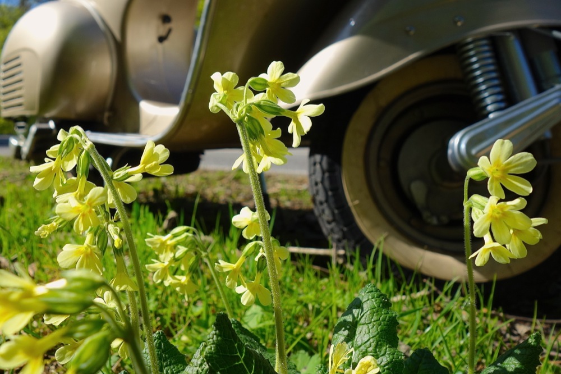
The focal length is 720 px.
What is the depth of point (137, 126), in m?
1.578
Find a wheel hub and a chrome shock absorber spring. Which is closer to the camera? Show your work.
Wheel hub: pixel (422, 164), depth ≈ 117.5 cm
Chrome shock absorber spring: pixel (482, 75), depth ≈ 104.4 cm
Compare the depths: 104.4 < 117.5
Answer: chrome shock absorber spring
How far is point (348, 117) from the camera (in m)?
1.151
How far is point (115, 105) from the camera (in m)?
1.651
